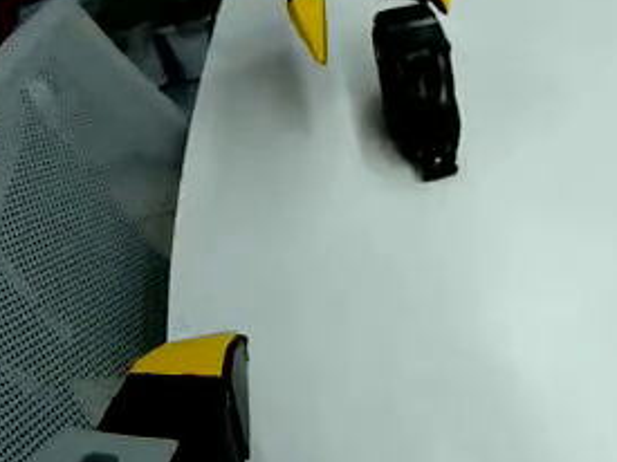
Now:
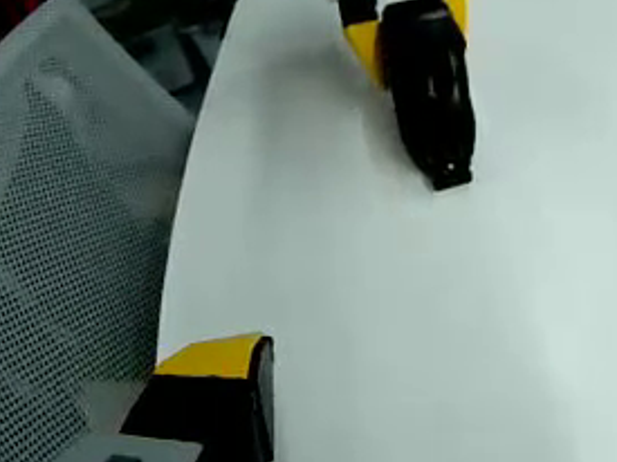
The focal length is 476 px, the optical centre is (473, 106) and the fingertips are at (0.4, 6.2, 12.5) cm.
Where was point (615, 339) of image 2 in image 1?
[592, 330]
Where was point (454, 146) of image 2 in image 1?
[441, 141]
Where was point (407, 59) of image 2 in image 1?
[397, 60]
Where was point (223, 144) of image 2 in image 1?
[217, 140]
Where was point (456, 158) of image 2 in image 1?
[443, 152]
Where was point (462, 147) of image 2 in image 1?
[448, 142]
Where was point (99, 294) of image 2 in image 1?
[100, 291]
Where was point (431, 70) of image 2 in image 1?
[422, 72]
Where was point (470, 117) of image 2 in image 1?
[455, 115]
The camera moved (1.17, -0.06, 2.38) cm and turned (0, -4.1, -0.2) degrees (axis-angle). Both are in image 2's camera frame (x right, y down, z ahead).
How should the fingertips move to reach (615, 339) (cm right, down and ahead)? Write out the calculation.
Match in image 1: (592, 330)
Lens distortion: too large to triangulate
Depth: about 19.6 cm
Right of the camera: about 6.6 cm
Down from the camera: about 10.8 cm
From the fingertips = (right, down, depth) - fingertips = (6.6, 10.8, 19.6) - (0.4, 6.2, 12.5) = (6.2, 4.6, 7.1) cm
Would the fingertips close on that exact spot? no
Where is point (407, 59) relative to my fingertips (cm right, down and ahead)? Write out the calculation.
Match in image 1: (397, 60)
Lens distortion: small
With the camera's turn undone = (397, 60) rotated by (0, 4.1, 0.2) degrees = (432, 60)
Parallax in x = 432 - 407 = 25 px
Pixels from centre = 432 - 473 = -41 px
Depth = (focal length * move right - pixels from centre * move ahead) / parallax = (476 * 1.17 - (-41) * 2.38) / 25 = (556.92 - (-97.58)) / 25 = 654.5 / 25 = 26.2 cm
Right of the camera = (x - centre x) * depth / focal length = (407 - 473) * 26.2 / 476 = -3.6 cm
Down from the camera = (y - centre y) * depth / focal length = (59 - 106) * 26.2 / 476 = -2.6 cm
From the fingertips = (right, down, depth) - fingertips = (-3.6, -2.6, 26.2) - (0.4, 6.2, 12.5) = (-4.0, -8.8, 13.7) cm
Would the fingertips close on that exact spot? no
